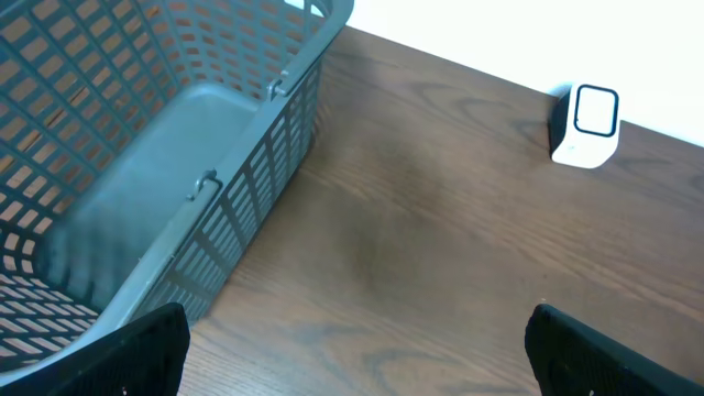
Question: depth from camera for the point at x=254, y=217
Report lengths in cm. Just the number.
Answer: 42.5

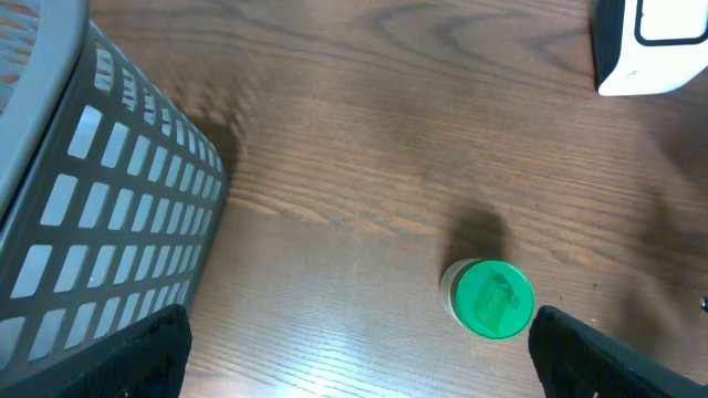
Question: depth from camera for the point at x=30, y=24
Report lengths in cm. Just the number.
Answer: 23.8

